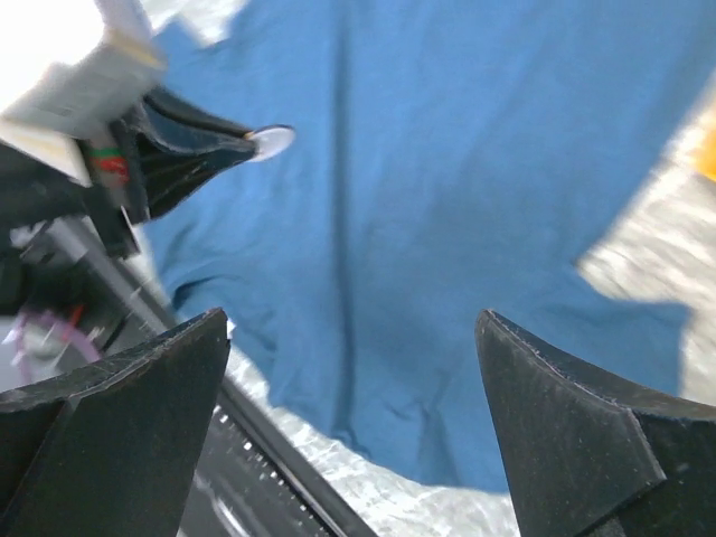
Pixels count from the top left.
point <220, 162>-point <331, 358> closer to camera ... point <220, 162>
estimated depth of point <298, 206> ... 0.451 metres
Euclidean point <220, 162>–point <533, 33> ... 0.318 metres
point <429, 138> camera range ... 0.420 metres
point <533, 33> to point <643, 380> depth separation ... 0.072 metres
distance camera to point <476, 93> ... 0.412 metres
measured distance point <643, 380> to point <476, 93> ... 0.283 metres
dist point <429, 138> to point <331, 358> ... 0.227 metres
